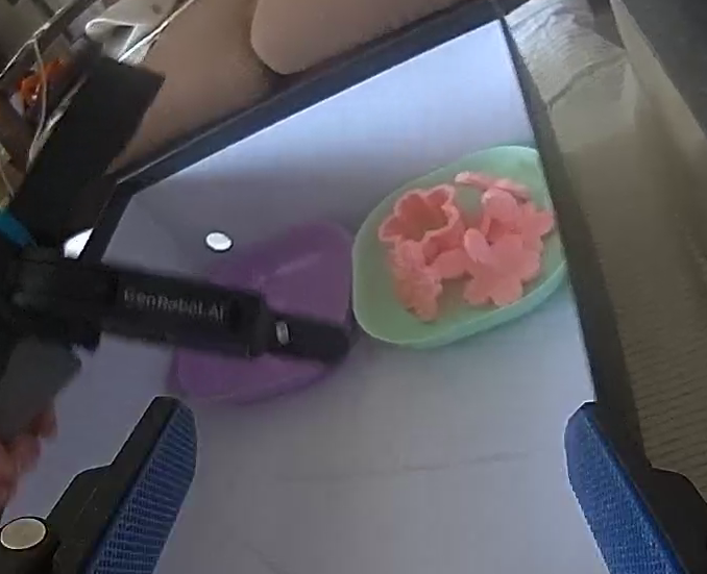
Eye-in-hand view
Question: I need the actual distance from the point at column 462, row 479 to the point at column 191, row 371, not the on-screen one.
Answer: 183 millimetres

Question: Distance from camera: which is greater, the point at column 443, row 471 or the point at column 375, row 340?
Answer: The point at column 375, row 340

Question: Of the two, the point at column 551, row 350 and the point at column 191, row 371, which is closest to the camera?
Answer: The point at column 551, row 350

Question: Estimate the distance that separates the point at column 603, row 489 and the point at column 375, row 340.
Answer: 277 millimetres

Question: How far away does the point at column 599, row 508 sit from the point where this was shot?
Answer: 95 millimetres

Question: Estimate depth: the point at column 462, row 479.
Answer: 301 millimetres

